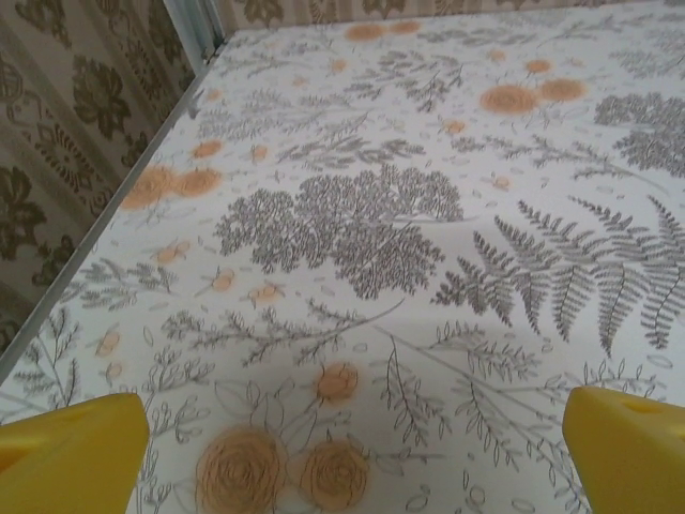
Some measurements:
**Question:** From the camera, how far is the spot at pixel (319, 87)?
**Answer:** Approximately 36.5 cm

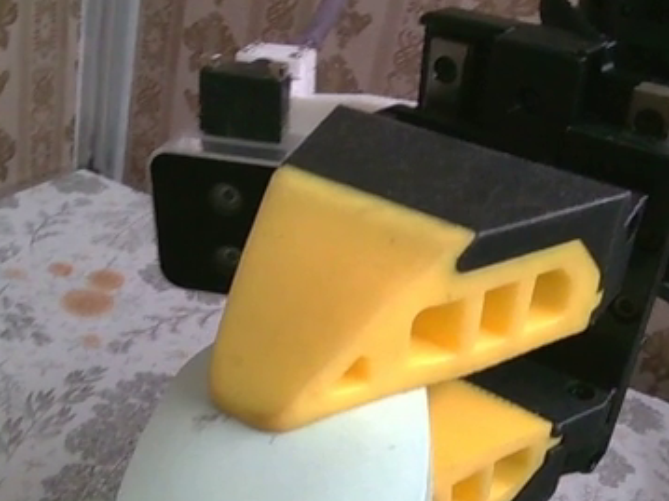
**Question:** From the camera, how far is the spot at pixel (289, 315)?
**Answer:** Approximately 10.0 cm

